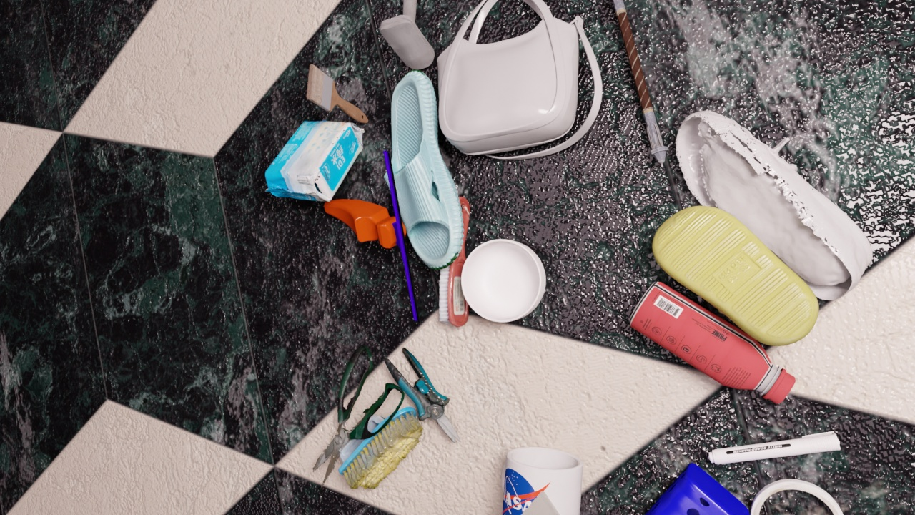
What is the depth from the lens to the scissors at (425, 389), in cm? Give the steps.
Edge pixels: (402, 350), (456, 433)
Physical size across the view ≈ 13.3 cm
Apparent size = sqrt((456 - 402)^2 + (433 - 350)^2) = 99 px
Focal length ≈ 660 px
Depth = focal length * physical size / apparent size = 660 * 13.3 / 99 = 88.7 cm
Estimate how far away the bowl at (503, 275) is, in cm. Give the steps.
Edge pixels: (461, 279), (546, 279)
Physical size across the view ≈ 10.8 cm
Apparent size = 546 - 461 = 85 px
Depth = focal length * physical size / apparent size = 660 * 10.8 / 85 = 83.9 cm
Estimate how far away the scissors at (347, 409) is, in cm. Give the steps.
Edge pixels: (367, 346), (323, 483)
Physical size across the view ≈ 20.0 cm
Apparent size = sqrt((367 - 323)^2 + (483 - 346)^2) = 144 px
Depth = focal length * physical size / apparent size = 660 * 20.0 / 144 = 91.7 cm
